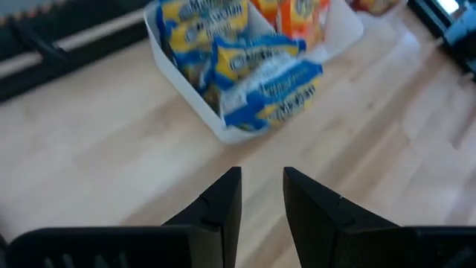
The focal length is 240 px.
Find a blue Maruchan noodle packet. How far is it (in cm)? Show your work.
Location: (283, 78)
Edge pixels: (224, 122), (318, 64)
Span in pixels = √((318 − 224)² + (122 − 64)²) = 110 px
Real span ≈ 13.8 cm
Depth = focal length × real span / span in pixels = 240 × 13.8 / 110 = 30.1 cm
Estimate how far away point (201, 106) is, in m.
0.309
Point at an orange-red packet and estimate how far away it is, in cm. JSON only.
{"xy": [301, 17], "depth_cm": 34.3}
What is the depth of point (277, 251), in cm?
32.2
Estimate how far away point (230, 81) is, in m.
0.283
